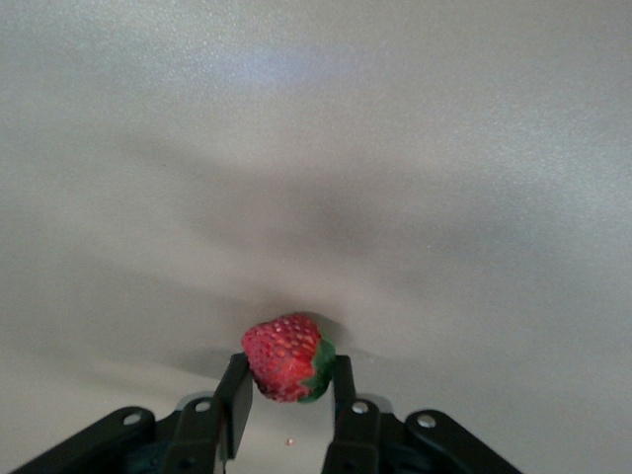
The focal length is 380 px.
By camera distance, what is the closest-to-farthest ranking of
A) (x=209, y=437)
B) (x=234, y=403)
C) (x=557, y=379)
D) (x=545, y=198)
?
1. (x=209, y=437)
2. (x=234, y=403)
3. (x=545, y=198)
4. (x=557, y=379)

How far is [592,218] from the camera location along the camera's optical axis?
0.149 m

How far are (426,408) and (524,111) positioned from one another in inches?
5.21

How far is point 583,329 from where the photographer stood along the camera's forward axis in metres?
0.164

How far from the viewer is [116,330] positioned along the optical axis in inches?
6.34

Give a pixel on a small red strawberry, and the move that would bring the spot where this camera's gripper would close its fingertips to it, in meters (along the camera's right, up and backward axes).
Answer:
(286, 359), offset (-0.001, 0.016, 0.027)

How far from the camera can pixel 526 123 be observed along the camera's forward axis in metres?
0.138

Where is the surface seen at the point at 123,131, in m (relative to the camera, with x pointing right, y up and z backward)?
(-0.070, 0.039, -0.137)

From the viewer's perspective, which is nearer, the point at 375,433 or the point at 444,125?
the point at 375,433

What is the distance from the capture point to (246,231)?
0.149 metres

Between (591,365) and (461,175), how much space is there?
0.360 feet

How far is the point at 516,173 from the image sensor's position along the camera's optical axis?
0.144 m

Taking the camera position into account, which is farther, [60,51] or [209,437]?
[60,51]

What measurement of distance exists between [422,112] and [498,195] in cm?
4.4

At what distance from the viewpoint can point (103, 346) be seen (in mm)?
163

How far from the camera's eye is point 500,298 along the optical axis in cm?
15.9

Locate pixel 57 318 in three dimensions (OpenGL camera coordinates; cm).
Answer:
(-11.0, -3.4, -15.9)

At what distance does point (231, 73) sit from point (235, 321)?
0.097 meters
